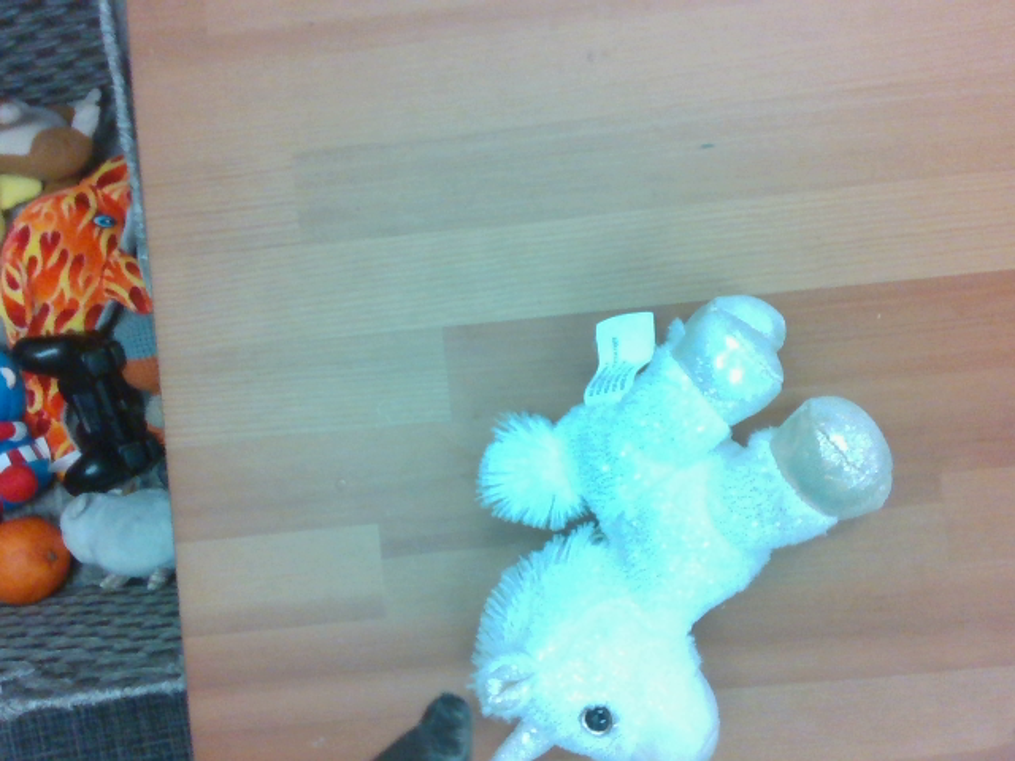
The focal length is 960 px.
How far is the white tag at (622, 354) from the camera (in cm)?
42.9
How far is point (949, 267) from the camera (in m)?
0.44
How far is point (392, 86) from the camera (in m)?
0.45
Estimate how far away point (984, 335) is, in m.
0.44
